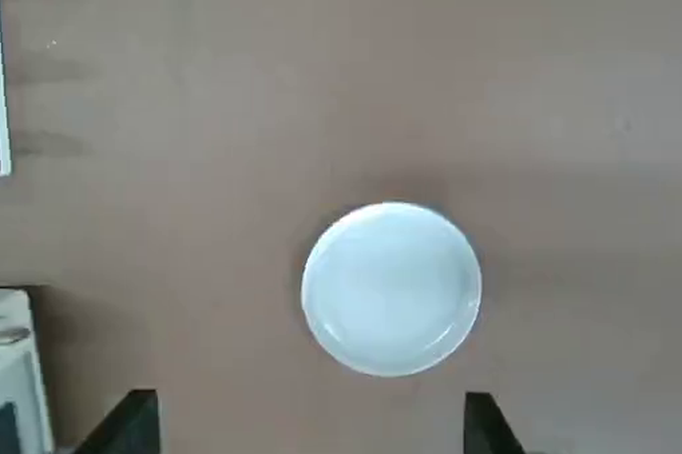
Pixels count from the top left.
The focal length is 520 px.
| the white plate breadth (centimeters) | 18.5 |
